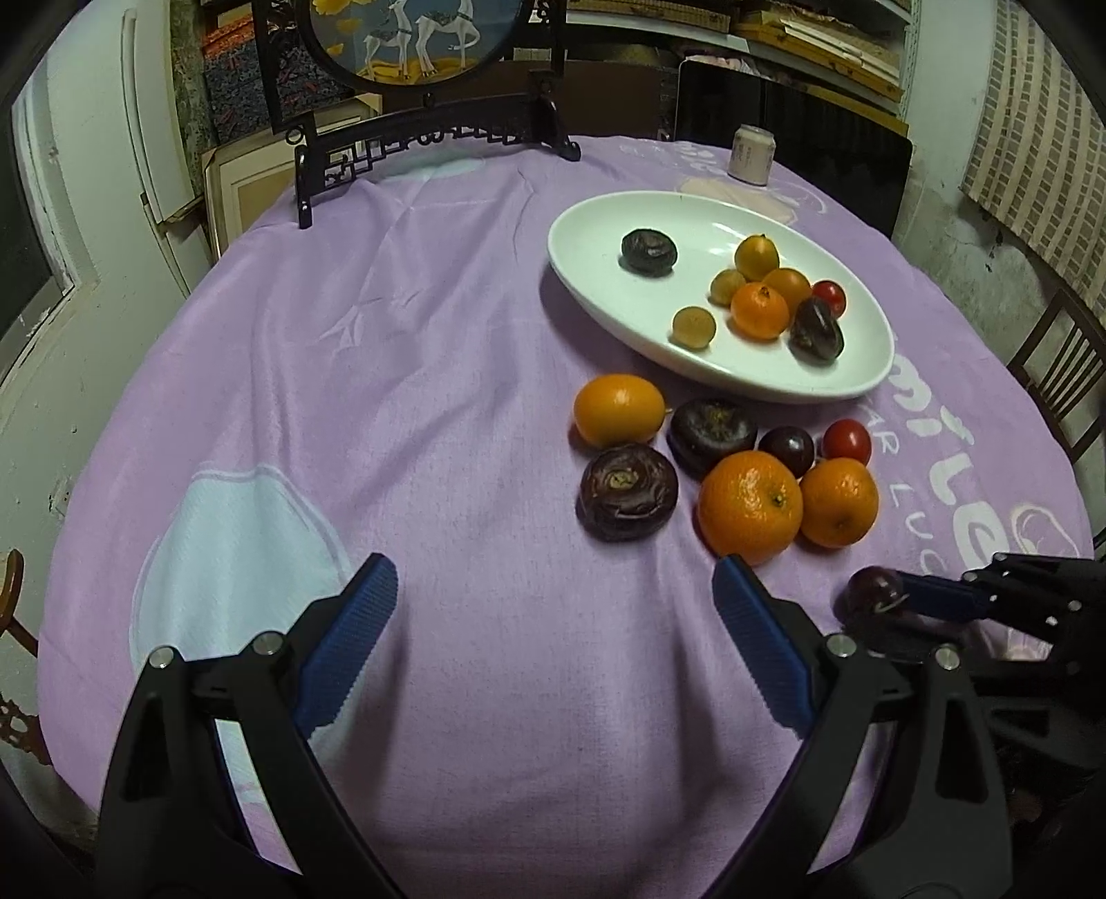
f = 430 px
To fit around the wrinkled dark fruit at (x=628, y=488), the fingers should spread 3.9 cm.
The wrinkled dark fruit at (x=628, y=488) and the white plate at (x=635, y=307) differ in depth, and the closer of them is the wrinkled dark fruit.
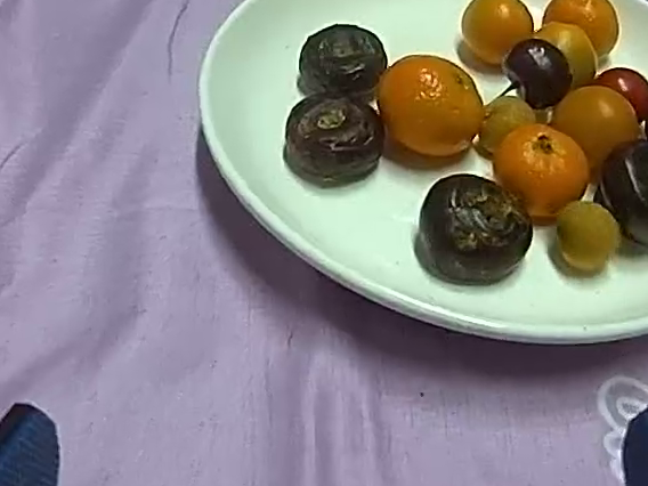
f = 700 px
To fit around the smaller dark fruit at (x=334, y=136), the fingers should spread 3.9 cm.
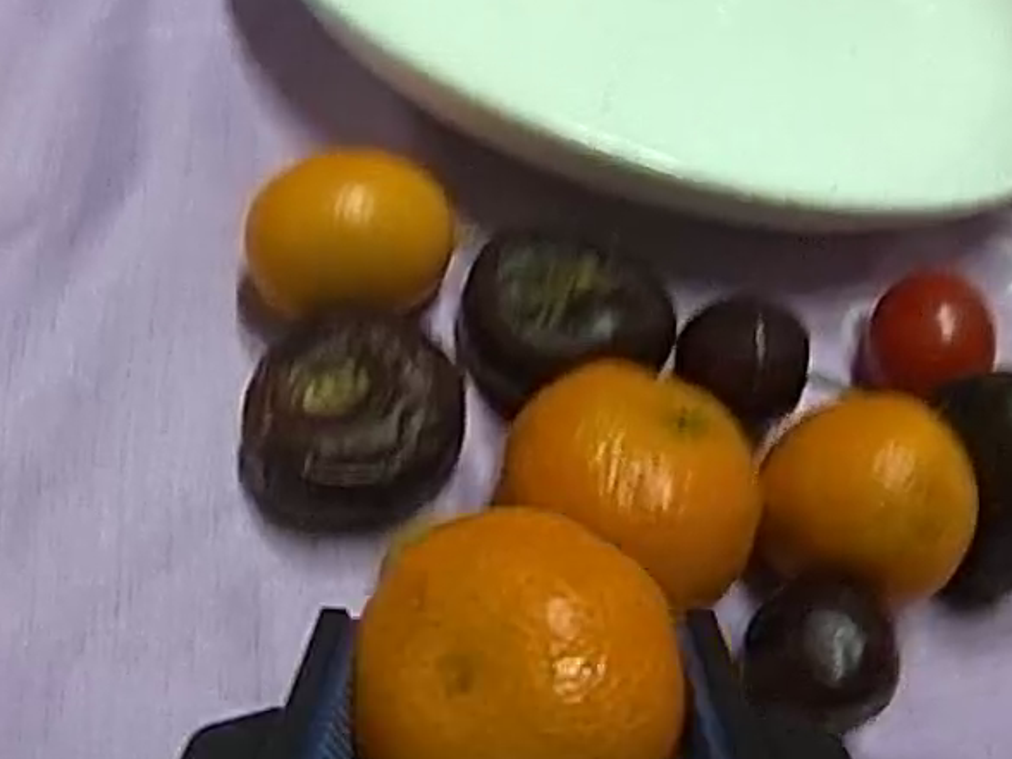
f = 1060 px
To fit around the dark round fruit at (x=353, y=403), the fingers should spread 3.8 cm.
